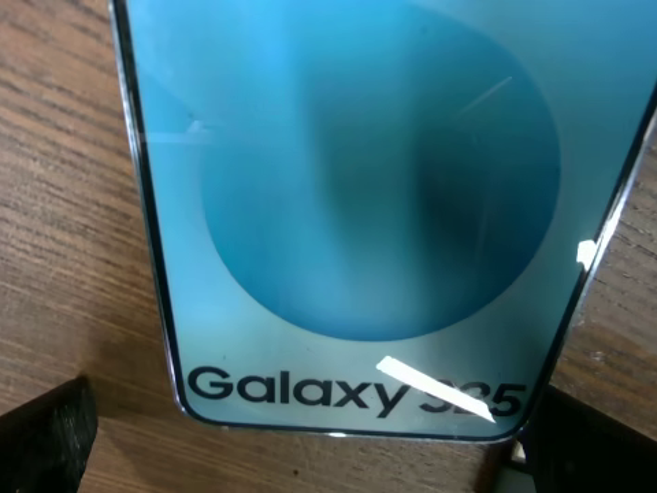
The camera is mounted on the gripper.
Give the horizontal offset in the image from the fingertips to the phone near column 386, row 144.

1.1 centimeters to the right

